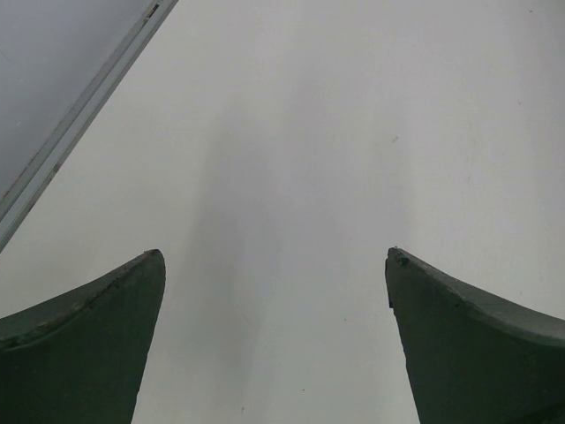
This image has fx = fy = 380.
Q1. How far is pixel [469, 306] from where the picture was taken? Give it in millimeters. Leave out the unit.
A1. 89

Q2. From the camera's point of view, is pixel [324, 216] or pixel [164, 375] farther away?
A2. pixel [324, 216]

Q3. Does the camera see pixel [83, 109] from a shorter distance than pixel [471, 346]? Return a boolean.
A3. False

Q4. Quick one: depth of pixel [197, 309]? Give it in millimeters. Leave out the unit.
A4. 224

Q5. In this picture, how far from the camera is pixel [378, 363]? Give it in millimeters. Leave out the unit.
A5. 209

